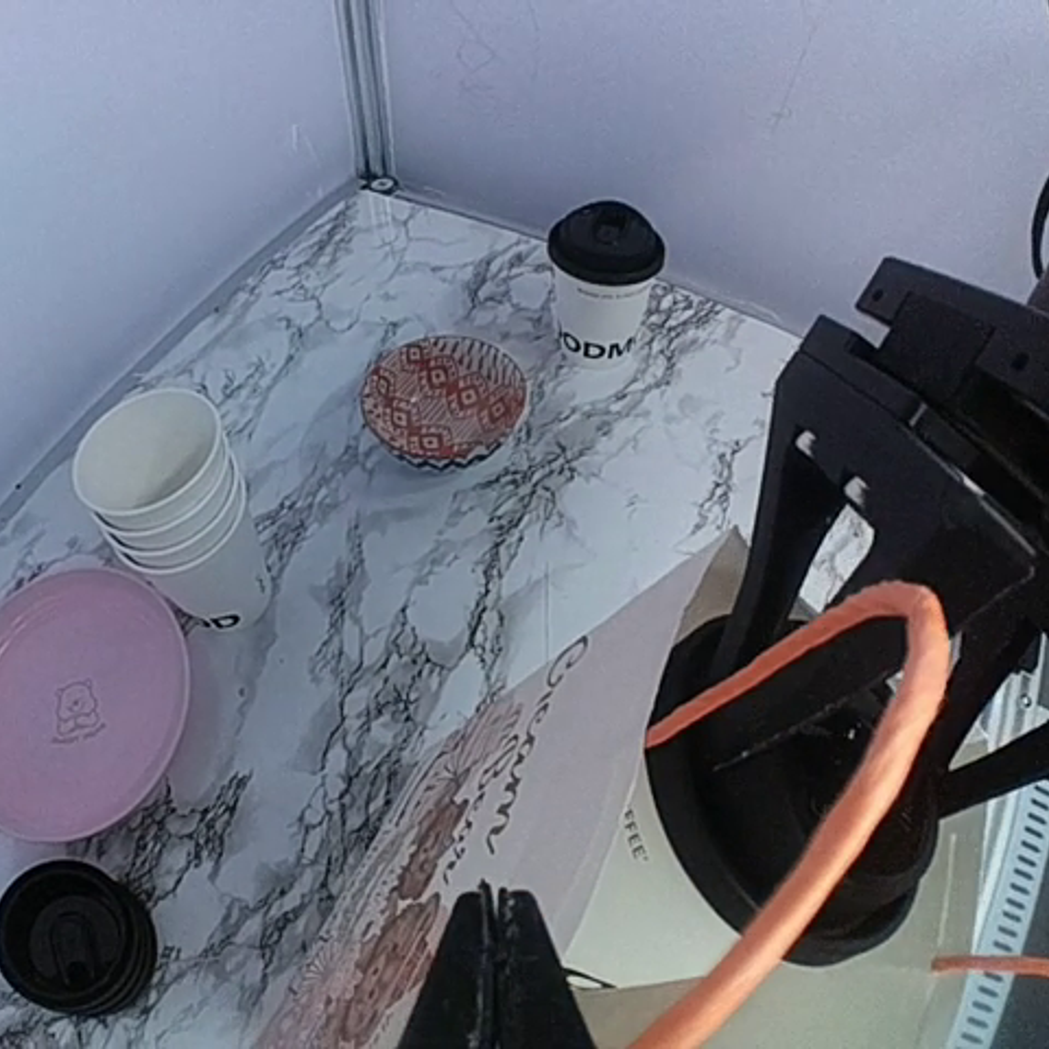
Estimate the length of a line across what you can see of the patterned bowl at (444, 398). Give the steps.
True span ≈ 12.1 cm
Opposite edges: (361, 404), (527, 404)
Span in pixels = 527 − 361 = 166 px
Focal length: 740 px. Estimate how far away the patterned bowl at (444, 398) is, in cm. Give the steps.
Depth = focal length × true span / span in pixels = 740 × 12.1 / 166 = 53.9 cm
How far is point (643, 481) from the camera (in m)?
0.54
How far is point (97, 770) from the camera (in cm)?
42.3
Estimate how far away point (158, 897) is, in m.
0.39
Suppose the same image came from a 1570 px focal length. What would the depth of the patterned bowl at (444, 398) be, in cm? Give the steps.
Depth = focal length × true span / span in pixels = 1570 × 12.1 / 166 = 114.4 cm
